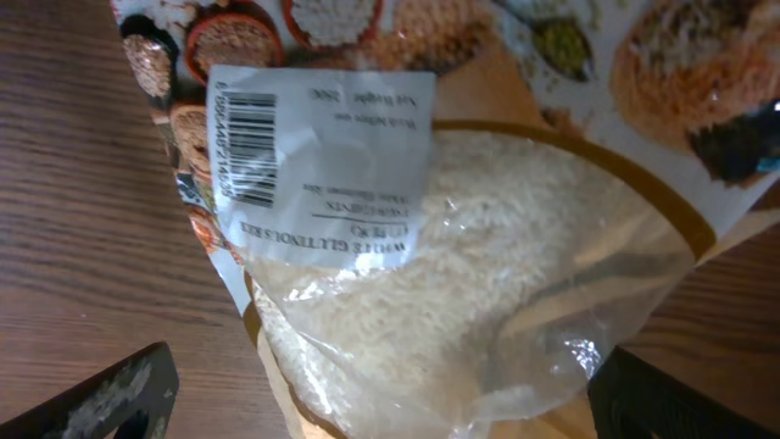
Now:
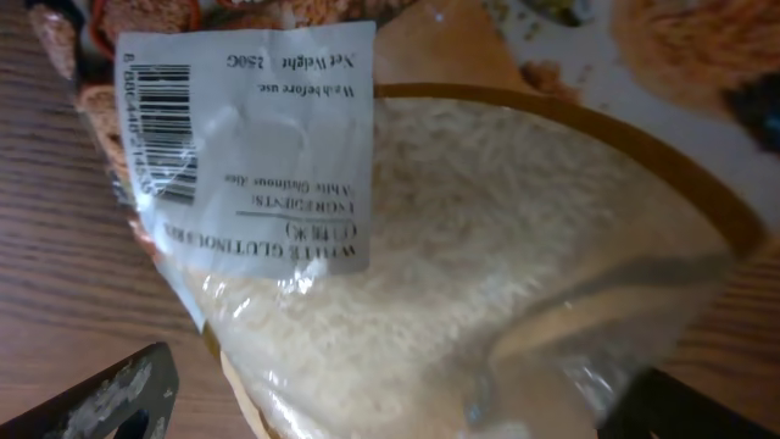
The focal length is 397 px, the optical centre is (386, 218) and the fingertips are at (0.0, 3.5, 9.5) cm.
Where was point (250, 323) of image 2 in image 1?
[305, 305]
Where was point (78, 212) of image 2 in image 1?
[145, 209]
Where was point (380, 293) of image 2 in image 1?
[417, 281]
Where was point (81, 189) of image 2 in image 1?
[150, 189]
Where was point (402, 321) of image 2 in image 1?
[432, 305]
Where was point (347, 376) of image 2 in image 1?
[381, 350]
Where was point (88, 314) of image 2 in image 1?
[143, 299]
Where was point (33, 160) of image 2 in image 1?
[110, 163]
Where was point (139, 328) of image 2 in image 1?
[186, 312]
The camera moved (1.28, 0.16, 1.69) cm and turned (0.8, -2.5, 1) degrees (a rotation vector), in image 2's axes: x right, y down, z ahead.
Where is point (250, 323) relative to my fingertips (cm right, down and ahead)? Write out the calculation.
Same point in image 1: (305, 305)
Lens distortion: small
Without the rotation = (305, 305) rotated by (-0.8, 2.5, -1) degrees = (324, 311)
Parallax in x = 324 - 250 = 74 px
Pixels from centre = 324 - 386 = -62 px
Depth = (focal length × move right - pixels from centre × move ahead) / parallax = (397 × 1.28 - (-62) × 1.69) / 74 = (508.16 - (-104.78)) / 74 = 612.94 / 74 = 8.3 cm
Right of the camera = (x - centre x) × depth / focal length = (250 - 386) × 8.3 / 397 = -2.8 cm
Down from the camera = (y - centre y) × depth / focal length = (323 - 218) × 8.3 / 397 = 2.2 cm
Offset = (right, down, depth) - fingertips = (-2.8, 2.2, 8.3) - (0.0, 3.5, 9.5) = (-2.8, -1.3, -1.2) cm
If I closed now, would that point be between the fingertips? maybe
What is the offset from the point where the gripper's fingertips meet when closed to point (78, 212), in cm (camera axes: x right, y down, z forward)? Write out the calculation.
Same point in image 1: (145, 209)
Lens distortion: small
Without the rotation = (145, 209) rotated by (-0.8, 2.5, -1) degrees = (168, 219)
Parallax in x = 168 - 78 = 90 px
Pixels from centre = 168 - 386 = -218 px
Depth = (focal length × move right - pixels from centre × move ahead) / parallax = (397 × 1.28 - (-218) × 1.69) / 90 = (508.16 - (-368.42)) / 90 = 876.58 / 90 = 9.7 cm
Right of the camera ≈ -7.7 cm
Down from the camera ≈ -0.1 cm
Offset = (right, down, depth) - fingertips = (-7.7, -0.1, 9.7) - (0.0, 3.5, 9.5) = (-7.7, -3.6, 0.2) cm
If I closed now, would that point be between the fingertips? no
